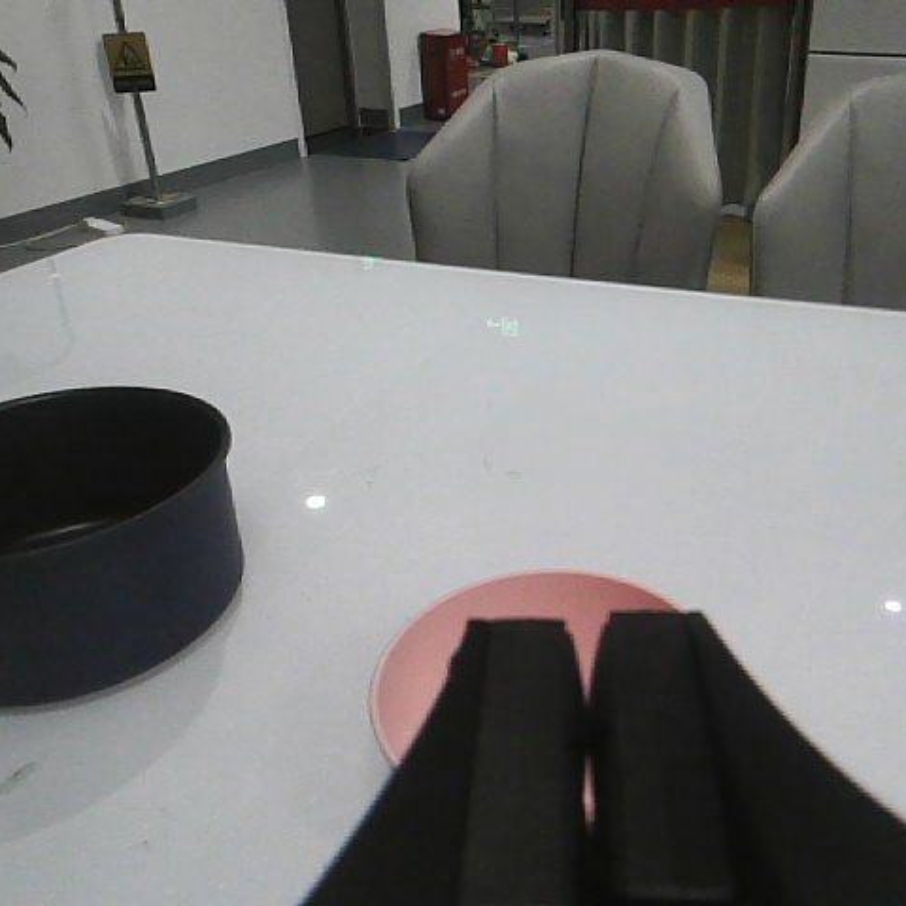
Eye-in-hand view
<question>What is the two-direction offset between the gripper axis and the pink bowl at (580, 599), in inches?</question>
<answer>The alignment correction needed for the pink bowl at (580, 599) in the gripper's frame is 0.1 in to the right and 5.5 in down.</answer>
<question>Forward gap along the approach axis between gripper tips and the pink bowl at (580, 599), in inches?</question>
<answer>The forward distance from the fingertips along the gripper's axis to the pink bowl at (580, 599) is 10.1 in.</answer>
